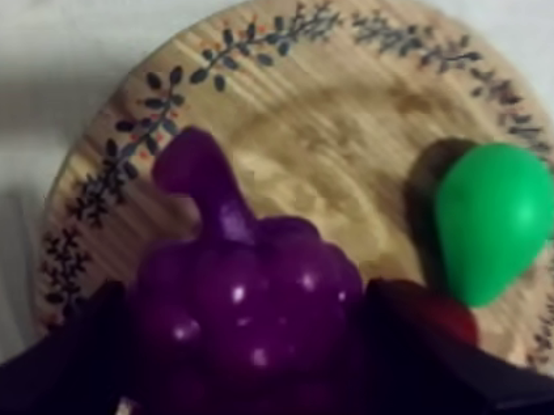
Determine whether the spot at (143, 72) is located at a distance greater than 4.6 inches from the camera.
yep

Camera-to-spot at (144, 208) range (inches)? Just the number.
8.7

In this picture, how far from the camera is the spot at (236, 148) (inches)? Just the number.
9.3

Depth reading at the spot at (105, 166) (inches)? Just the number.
8.4

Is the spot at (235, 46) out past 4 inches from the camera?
yep

